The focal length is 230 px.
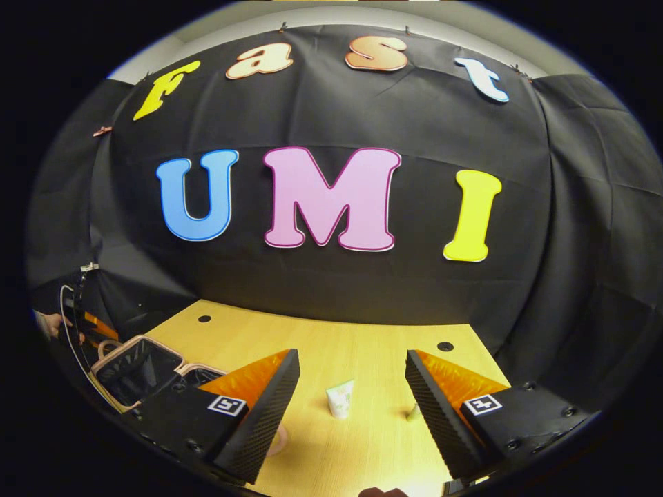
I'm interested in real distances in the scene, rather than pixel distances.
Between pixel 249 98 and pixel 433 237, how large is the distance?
29.96 inches

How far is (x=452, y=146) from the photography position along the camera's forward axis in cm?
49.4

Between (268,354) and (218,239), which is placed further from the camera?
(218,239)

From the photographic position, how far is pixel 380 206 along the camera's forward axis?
0.568 metres

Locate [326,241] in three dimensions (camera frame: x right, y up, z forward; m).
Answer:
(-0.015, 0.023, 0.620)

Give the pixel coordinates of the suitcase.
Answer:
[137, 369]

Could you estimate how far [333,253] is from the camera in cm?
63.2

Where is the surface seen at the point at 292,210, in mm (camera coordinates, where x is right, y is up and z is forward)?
(-110, 121, 603)

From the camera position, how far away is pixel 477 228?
54.4 cm

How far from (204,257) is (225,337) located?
12.72 inches

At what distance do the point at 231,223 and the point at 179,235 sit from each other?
0.242 metres

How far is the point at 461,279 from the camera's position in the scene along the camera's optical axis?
1.977 feet

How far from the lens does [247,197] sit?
0.612 m

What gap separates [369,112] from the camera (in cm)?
50.2

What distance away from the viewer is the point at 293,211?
60.5 centimetres

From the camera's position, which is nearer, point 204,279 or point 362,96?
point 362,96

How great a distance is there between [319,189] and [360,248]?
0.216 m

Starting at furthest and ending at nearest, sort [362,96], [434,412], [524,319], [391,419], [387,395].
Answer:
[524,319] → [362,96] → [387,395] → [391,419] → [434,412]
